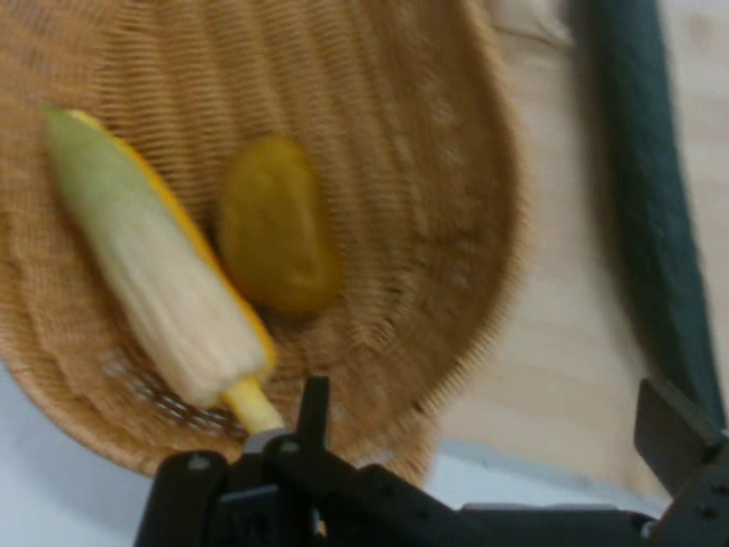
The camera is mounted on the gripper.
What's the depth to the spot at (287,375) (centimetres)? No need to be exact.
35 cm, roughly.
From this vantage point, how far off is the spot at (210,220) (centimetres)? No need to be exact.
Roughly 37 cm.
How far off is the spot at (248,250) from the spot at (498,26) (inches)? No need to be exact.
~8 in
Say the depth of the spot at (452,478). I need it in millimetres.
Estimated at 348 mm.
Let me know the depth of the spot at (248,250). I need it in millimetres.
Maybe 334 mm.
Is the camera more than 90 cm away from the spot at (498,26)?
No
